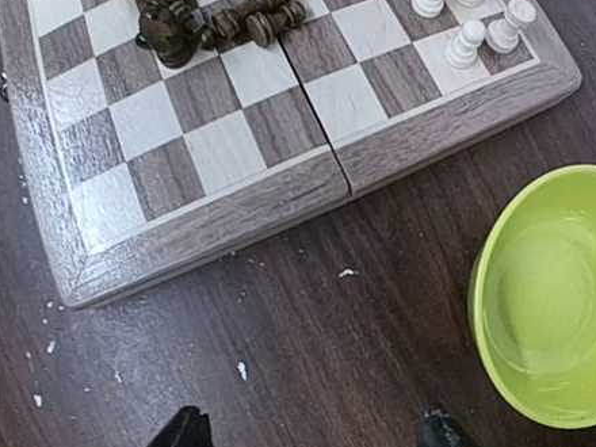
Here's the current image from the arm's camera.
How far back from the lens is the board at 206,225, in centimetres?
19.6 cm
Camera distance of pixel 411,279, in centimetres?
21.7 cm
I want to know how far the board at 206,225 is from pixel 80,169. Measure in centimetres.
6.9 cm
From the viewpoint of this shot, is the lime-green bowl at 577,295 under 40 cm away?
Yes
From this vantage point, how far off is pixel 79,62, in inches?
8.2 in
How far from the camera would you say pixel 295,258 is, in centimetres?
21.9 cm
